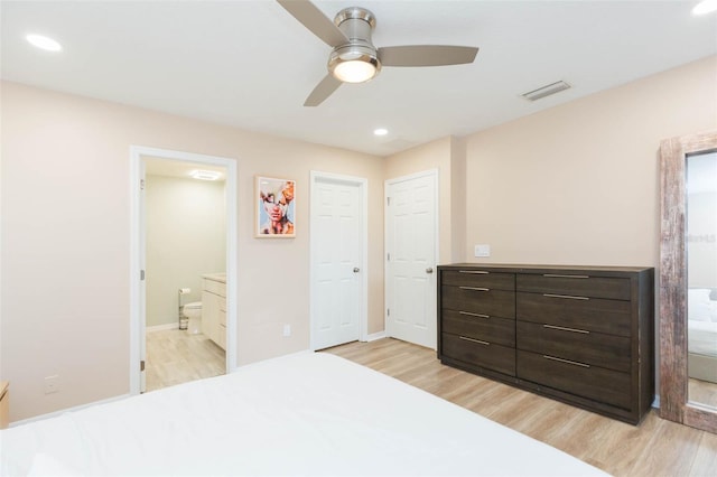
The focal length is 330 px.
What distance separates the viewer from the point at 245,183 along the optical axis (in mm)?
3451

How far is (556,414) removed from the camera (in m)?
2.40

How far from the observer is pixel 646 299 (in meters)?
2.35

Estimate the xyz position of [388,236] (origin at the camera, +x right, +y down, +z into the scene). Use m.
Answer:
(0.41, -0.02, 4.54)

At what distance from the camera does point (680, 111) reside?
238 centimetres

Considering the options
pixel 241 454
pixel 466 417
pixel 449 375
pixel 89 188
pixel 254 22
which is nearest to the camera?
pixel 241 454

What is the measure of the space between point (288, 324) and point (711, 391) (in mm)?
3504

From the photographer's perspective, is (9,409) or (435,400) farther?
(9,409)

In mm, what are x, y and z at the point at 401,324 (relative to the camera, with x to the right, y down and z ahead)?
(575, 1143, 4352)

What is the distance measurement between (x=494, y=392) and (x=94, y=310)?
340 centimetres

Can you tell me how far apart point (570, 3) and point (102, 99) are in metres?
3.39

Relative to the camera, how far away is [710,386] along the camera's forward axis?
2.18 m

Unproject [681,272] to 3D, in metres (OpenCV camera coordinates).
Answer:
(2.24, 0.24, 2.26)

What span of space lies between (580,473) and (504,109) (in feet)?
9.76

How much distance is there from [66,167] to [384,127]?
9.19ft

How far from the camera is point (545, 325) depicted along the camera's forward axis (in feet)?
8.74

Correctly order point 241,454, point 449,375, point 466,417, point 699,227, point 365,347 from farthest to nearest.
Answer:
point 365,347 → point 449,375 → point 699,227 → point 466,417 → point 241,454

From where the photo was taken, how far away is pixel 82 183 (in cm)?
263

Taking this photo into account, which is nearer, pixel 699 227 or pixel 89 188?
pixel 699 227

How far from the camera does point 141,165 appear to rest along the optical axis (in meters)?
2.95

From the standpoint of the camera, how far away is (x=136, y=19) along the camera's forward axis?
179 cm

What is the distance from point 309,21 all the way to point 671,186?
8.72ft

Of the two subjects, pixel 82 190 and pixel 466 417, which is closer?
pixel 466 417
